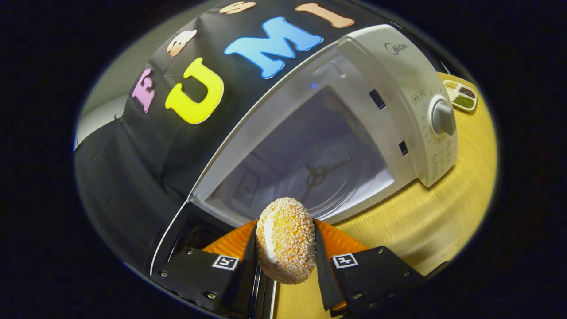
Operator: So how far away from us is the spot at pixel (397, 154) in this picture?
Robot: 0.129 m.
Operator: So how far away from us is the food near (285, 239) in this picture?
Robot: 0.094 m.
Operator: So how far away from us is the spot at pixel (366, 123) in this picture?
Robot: 0.117 m.
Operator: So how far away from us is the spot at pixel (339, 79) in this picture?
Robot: 0.092 m.
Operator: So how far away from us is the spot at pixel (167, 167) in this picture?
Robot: 0.632 m.
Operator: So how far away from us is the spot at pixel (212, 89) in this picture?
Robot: 0.479 m.
